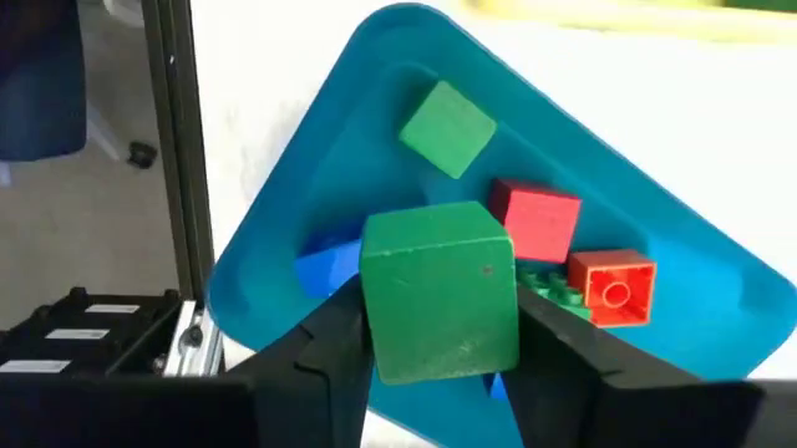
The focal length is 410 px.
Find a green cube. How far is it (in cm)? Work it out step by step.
Pixel: (438, 255)
Endpoints: (365, 301), (514, 282)
Size in the image = √((514 - 365)² + (301 - 282)²) = 150 px
Physical size ≈ 2.9 cm
Depth = focal length × physical size / size in the image = 410 × 2.9 / 150 = 7.9 cm
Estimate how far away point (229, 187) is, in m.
0.206
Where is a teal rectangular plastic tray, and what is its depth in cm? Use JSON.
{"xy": [350, 174], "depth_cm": 19.3}
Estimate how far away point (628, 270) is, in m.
0.187
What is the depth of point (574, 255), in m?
0.199
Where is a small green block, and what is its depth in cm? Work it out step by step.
Pixel: (450, 130)
Endpoints: (418, 107), (478, 152)
Size in the image = √((478 - 418)² + (152 - 107)²) = 75 px
Physical size ≈ 2.9 cm
Depth = focal length × physical size / size in the image = 410 × 2.9 / 75 = 15.9 cm
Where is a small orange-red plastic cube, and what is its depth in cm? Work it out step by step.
Pixel: (610, 274)
Endpoints: (574, 288), (653, 288)
Size in the image = 653 - 574 = 79 px
Physical size ≈ 3.5 cm
Depth = focal length × physical size / size in the image = 410 × 3.5 / 79 = 18.2 cm
